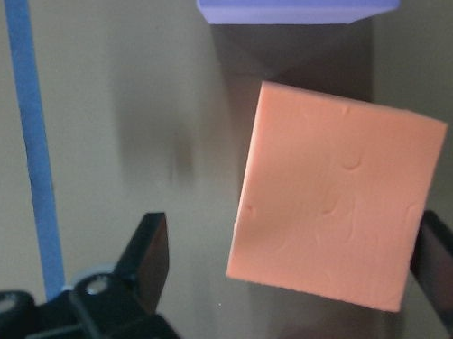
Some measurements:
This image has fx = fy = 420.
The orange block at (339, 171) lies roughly 3 centimeters from the fingertips.
